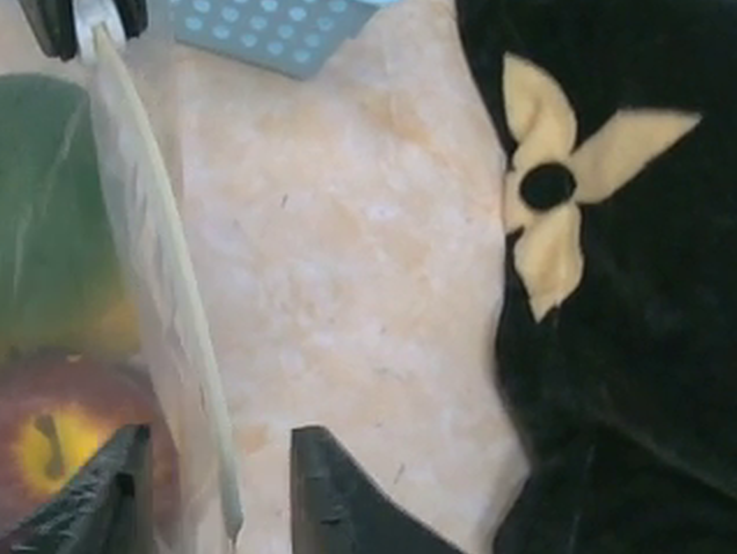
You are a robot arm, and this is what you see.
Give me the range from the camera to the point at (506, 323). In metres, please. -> It's roughly 0.490 m from the lens.
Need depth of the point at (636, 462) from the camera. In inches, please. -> That's 16.5 in.
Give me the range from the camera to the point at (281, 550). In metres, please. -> About 0.407 m.
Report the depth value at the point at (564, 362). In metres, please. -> It's about 0.454 m away.
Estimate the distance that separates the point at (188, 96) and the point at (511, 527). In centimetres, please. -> Approximately 26.8 cm.
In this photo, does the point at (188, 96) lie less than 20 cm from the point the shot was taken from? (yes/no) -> no
